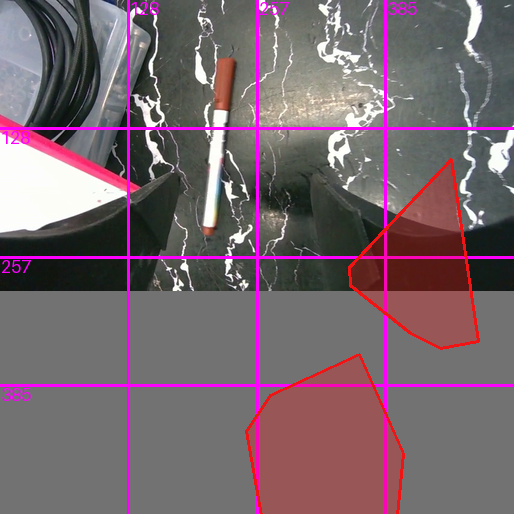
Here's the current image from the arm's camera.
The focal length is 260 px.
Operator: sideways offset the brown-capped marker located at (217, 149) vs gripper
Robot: 0.024 metres left
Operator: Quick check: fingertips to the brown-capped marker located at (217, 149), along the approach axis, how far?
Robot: 0.053 metres
